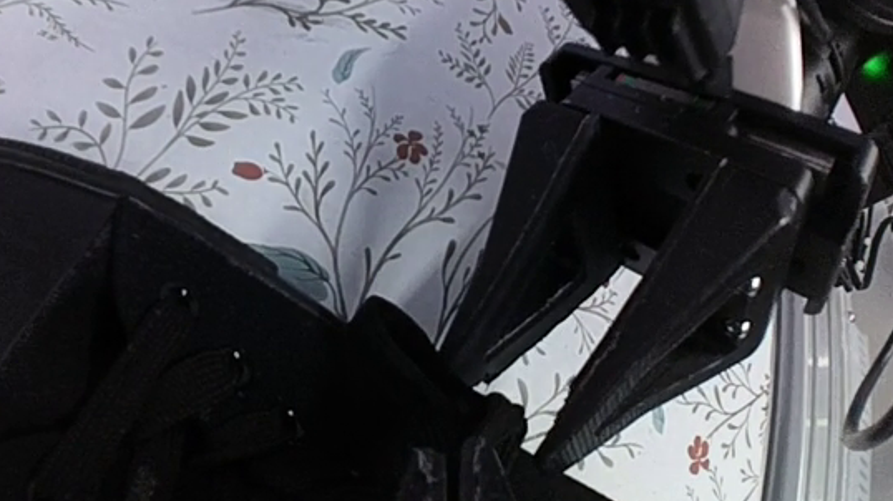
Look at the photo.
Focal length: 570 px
Counting only the direction the gripper points, the floral cloth near [266, 4] is ahead of the jaw tips by 0.14 meters.
To line the gripper up with the shoe near [151, 418], it needs to move 0.05 meters to the left.
The side-to-side move that centers the gripper on the floral cloth near [266, 4] is 0.07 meters to the left.
